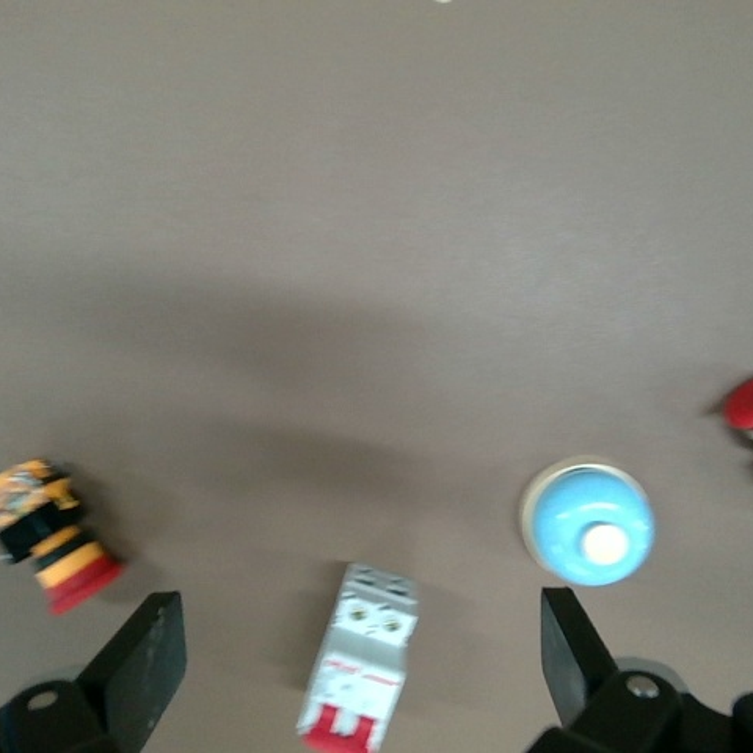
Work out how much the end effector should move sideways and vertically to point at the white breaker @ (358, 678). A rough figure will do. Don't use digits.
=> One centimetre left / nine centimetres down.
